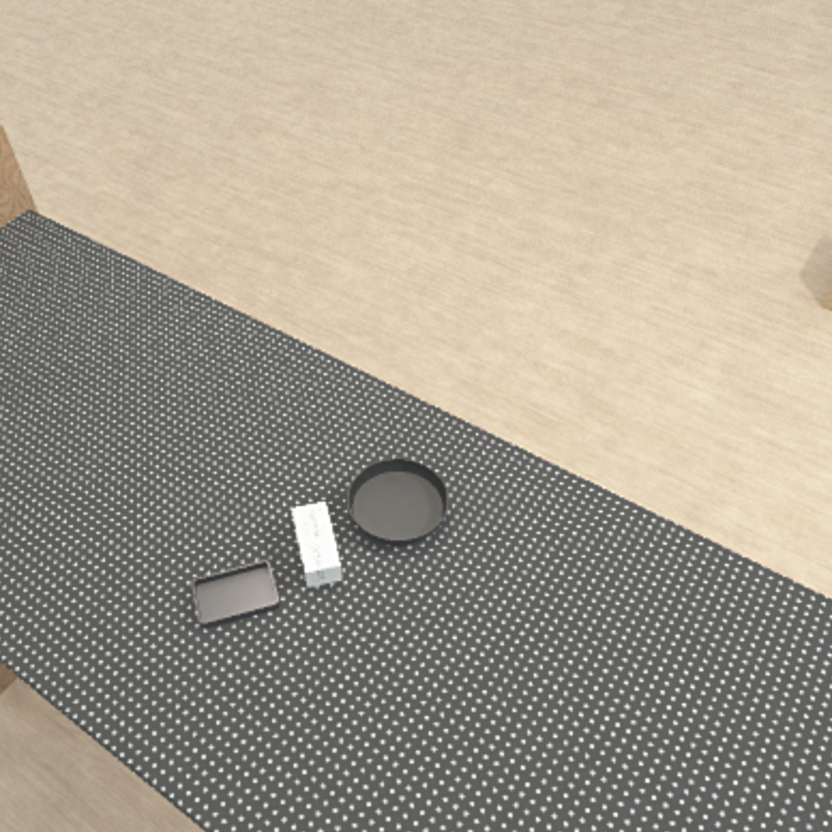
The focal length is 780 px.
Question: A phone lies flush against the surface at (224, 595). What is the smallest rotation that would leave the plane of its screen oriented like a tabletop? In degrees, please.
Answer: 0 deg.

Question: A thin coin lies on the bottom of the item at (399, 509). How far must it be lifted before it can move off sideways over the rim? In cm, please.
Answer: 1.7 cm.

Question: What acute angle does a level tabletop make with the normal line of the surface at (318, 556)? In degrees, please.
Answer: 89 deg.

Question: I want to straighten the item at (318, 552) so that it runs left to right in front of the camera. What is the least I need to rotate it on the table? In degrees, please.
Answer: 75 deg.

